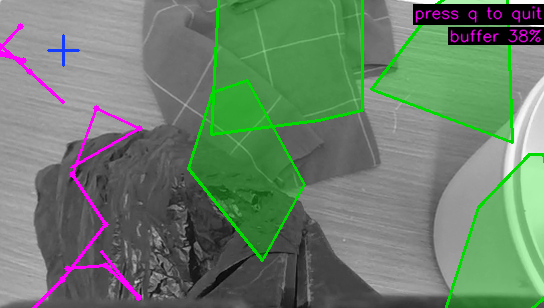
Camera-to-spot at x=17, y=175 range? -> roughly 539 millimetres
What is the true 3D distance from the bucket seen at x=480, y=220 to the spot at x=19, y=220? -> roughly 495 millimetres
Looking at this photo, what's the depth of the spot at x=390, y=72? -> roughly 543 millimetres
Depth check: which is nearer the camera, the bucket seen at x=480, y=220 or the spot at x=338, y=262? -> the spot at x=338, y=262
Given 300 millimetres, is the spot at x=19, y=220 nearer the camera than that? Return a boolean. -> false
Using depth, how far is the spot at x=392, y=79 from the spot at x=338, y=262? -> roughly 476 millimetres
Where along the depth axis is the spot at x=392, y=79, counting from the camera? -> roughly 540 millimetres
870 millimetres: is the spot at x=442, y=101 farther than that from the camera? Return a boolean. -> false
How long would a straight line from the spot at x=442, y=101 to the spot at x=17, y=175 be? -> roughly 521 millimetres
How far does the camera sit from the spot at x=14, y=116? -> roughly 563 millimetres
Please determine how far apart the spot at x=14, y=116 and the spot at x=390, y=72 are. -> roughly 472 millimetres
